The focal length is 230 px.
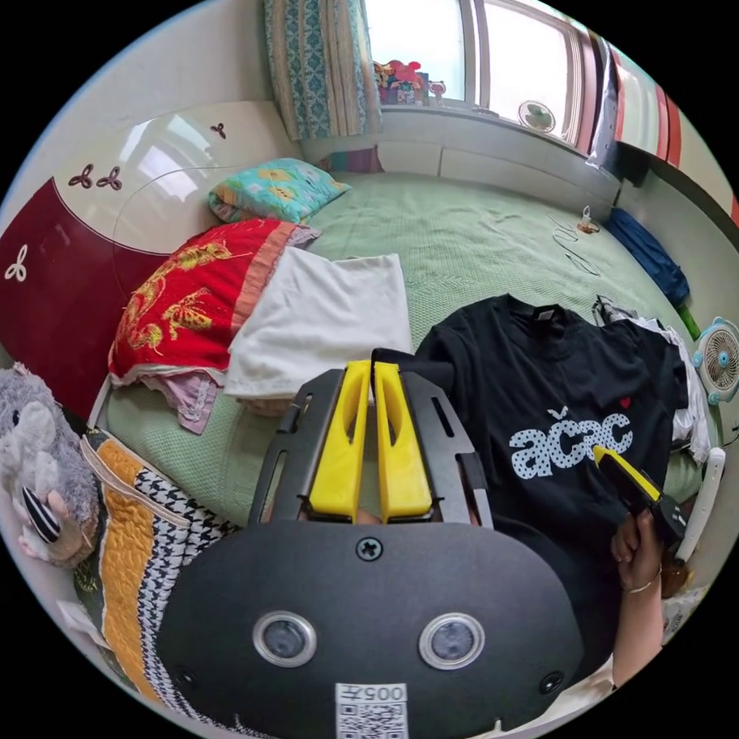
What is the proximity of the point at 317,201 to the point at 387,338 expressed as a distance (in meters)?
0.892

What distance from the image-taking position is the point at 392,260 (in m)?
0.464

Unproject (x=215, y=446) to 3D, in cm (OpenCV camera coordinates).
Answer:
(-28.0, 13.6, 34.2)

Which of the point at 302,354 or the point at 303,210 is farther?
the point at 303,210

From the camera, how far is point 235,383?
0.303m

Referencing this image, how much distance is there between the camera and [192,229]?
57.7cm

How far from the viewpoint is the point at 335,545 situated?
4.6 centimetres

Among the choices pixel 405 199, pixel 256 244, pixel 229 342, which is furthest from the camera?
pixel 405 199

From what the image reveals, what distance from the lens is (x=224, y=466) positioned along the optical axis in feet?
1.071

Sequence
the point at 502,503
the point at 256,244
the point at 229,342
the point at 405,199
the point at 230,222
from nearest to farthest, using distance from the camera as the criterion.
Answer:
the point at 502,503
the point at 229,342
the point at 256,244
the point at 230,222
the point at 405,199

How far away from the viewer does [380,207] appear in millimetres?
849

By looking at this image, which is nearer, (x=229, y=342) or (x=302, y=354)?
(x=302, y=354)

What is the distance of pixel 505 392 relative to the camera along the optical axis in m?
0.368

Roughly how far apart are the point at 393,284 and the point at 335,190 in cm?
90.7

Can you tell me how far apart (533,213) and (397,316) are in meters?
1.285

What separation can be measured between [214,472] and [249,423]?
0.369 feet

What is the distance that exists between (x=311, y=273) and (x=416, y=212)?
2.161 feet

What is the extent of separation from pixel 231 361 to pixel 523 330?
0.571 metres

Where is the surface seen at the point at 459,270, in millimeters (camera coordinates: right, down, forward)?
(240, -267, 549)

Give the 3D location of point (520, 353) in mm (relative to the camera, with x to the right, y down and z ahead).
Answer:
(306, -34, 401)

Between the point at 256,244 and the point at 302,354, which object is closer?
the point at 302,354

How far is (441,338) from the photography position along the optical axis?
375 mm

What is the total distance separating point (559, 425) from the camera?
12.77 inches
